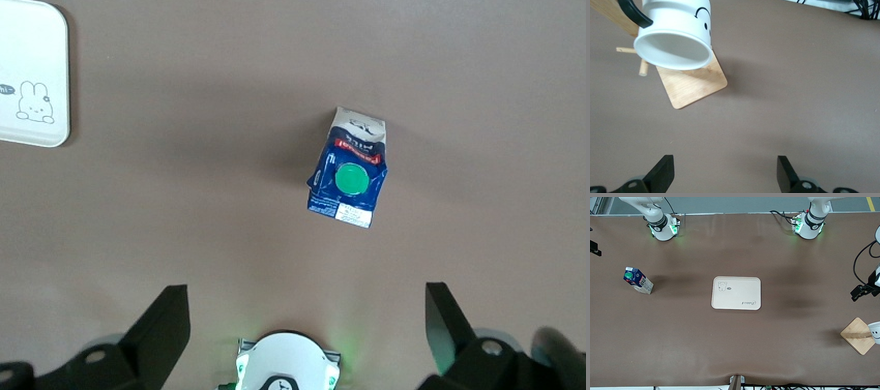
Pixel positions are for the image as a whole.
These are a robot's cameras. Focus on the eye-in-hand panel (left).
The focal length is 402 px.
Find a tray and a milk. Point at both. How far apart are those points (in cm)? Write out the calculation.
Tray: pixel (32, 70), depth: about 60.5 cm
Milk: pixel (352, 172), depth: about 41.5 cm
Offset across the image: about 49.9 cm
Depth offset = 60.5 - 41.5 = 19.0 cm
Distance = sqrt(offset across the image^2 + depth offset^2) = sqrt(49.9^2 + 19.0^2) = 53.4 cm
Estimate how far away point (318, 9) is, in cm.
56.5
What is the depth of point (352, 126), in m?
0.518
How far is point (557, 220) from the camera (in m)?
0.636
